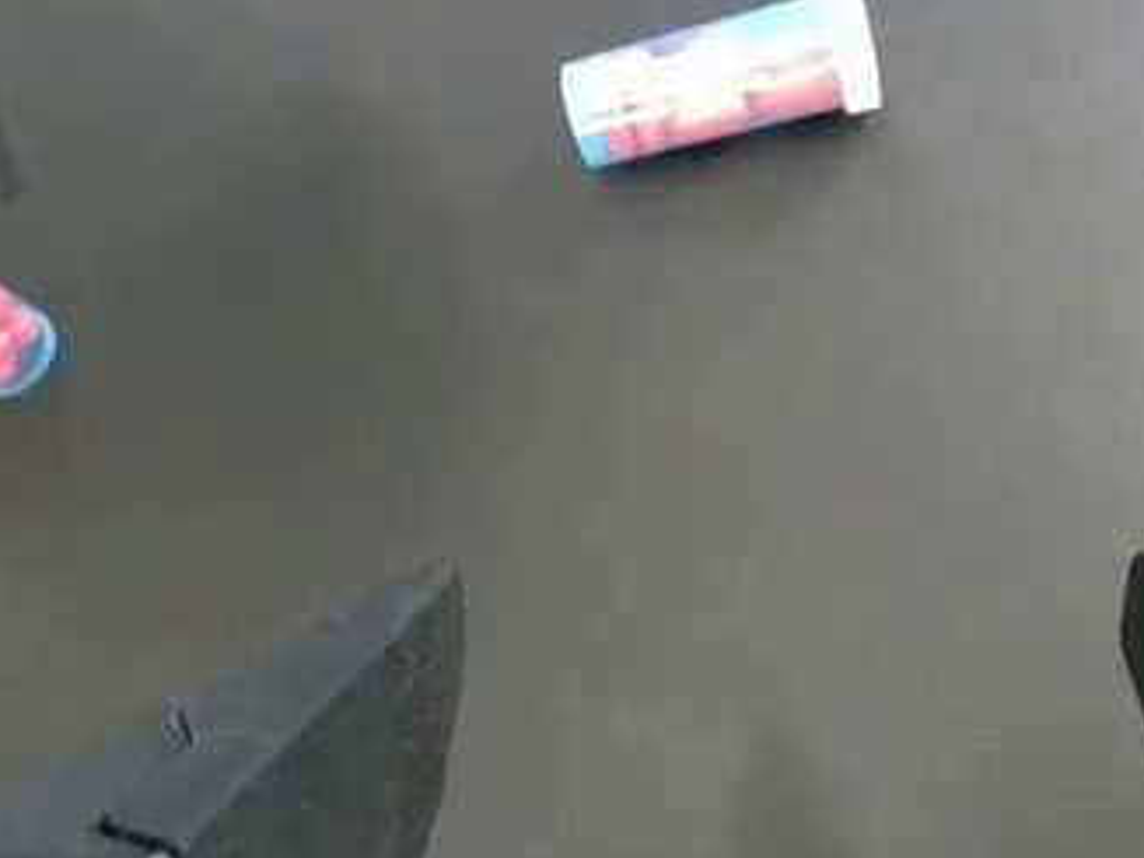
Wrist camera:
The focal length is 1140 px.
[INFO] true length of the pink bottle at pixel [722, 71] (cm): 6
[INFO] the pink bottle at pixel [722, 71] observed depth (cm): 23
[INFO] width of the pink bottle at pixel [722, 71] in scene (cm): 2
